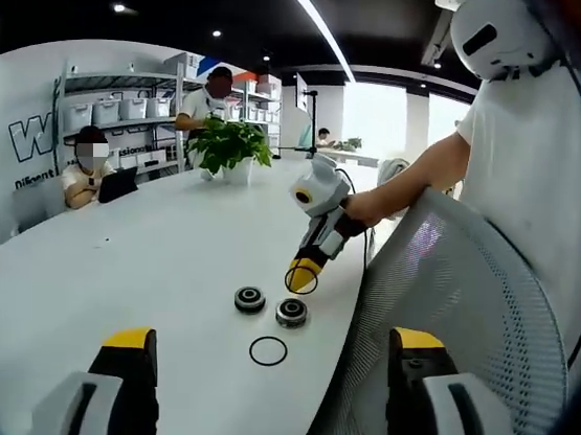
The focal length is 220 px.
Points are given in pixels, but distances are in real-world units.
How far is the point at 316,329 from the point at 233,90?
3894 mm

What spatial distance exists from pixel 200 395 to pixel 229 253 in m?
0.295

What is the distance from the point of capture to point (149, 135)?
8.097 feet

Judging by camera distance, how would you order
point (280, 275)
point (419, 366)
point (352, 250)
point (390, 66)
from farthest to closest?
point (390, 66) → point (352, 250) → point (280, 275) → point (419, 366)

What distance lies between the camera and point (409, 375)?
2.33 inches

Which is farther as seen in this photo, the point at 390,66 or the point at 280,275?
the point at 390,66

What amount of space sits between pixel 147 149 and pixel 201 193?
2.473 metres

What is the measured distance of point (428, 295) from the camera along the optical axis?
0.197 meters

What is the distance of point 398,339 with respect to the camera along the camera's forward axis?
87mm

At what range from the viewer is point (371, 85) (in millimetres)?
4884

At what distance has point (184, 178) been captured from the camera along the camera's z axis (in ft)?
3.721

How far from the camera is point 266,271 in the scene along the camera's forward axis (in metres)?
0.383

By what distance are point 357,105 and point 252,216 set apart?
228.04 inches

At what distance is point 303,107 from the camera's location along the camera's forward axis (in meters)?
2.138

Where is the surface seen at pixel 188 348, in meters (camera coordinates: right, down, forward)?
(-0.123, 0.158, 0.214)

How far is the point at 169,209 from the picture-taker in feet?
2.171

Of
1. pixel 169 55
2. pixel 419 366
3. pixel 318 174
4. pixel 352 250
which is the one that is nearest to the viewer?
pixel 419 366

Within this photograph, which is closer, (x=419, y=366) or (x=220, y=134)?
(x=419, y=366)

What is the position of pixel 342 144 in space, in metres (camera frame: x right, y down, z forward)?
(1.113, -1.550, 4.444)

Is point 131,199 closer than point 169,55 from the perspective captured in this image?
Yes

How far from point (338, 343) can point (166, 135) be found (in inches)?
129.09

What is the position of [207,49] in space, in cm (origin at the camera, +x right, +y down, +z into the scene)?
(-141.2, -303.3, 290.2)

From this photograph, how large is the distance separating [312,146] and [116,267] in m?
2.204
